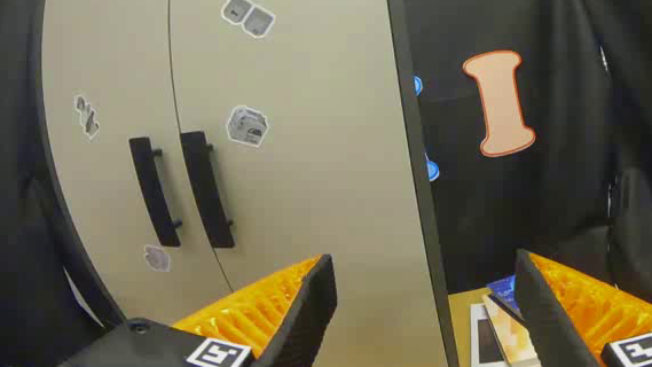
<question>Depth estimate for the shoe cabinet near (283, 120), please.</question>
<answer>About 364 mm.</answer>
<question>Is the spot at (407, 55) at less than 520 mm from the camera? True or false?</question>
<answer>True.</answer>
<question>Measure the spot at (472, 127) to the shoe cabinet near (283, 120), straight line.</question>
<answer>About 692 mm.</answer>
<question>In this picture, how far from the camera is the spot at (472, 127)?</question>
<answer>About 899 mm.</answer>
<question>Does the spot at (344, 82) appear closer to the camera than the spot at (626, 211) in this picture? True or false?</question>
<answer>True.</answer>
